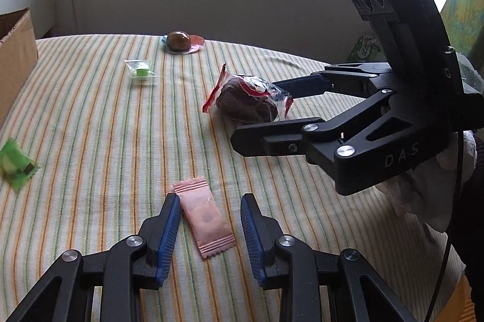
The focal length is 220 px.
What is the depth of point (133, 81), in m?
0.183
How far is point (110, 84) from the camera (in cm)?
17.5
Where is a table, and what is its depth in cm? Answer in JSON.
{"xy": [79, 127], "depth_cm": 14.1}
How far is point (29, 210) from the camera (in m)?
0.096
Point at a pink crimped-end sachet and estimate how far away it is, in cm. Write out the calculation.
Location: (204, 221)
Edges: (187, 222), (219, 209)
Size in the image = sqrt((219 - 187)**2 + (222 - 209)**2) = 35 px
Real size ~ 2.0 cm
Depth = focal length * real size / size in the image = 220 * 2.0 / 35 = 12.6 cm
